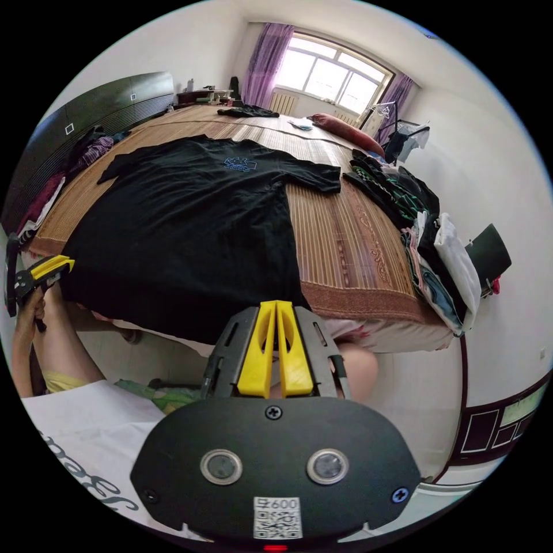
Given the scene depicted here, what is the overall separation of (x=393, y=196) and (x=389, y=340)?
2.177 ft

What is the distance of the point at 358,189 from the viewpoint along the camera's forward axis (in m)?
0.59

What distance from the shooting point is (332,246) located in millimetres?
440

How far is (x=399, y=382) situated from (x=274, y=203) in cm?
170.6

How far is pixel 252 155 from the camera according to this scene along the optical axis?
590 mm

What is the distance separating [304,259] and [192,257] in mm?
258

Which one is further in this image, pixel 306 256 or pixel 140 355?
pixel 140 355

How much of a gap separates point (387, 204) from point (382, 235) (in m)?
0.28

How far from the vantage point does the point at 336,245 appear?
0.44 meters

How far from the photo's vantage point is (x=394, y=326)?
0.39 m

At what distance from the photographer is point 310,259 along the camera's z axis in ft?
1.29

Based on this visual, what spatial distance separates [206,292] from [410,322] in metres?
0.56

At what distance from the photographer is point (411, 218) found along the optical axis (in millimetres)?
566

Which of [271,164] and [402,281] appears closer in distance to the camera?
[402,281]

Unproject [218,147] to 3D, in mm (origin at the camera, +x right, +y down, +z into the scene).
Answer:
(-268, -624, 567)

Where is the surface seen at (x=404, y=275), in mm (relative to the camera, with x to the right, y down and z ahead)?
(407, -26, 427)

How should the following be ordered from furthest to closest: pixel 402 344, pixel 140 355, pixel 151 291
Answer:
pixel 140 355 → pixel 402 344 → pixel 151 291

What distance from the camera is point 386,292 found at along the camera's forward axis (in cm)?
37.1

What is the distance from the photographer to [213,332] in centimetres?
31.5

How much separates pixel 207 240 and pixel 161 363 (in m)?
0.85

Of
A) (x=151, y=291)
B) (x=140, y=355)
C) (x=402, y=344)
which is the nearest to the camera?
(x=151, y=291)

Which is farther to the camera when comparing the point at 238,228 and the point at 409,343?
the point at 409,343

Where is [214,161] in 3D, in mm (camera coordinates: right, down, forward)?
(-239, -466, 498)
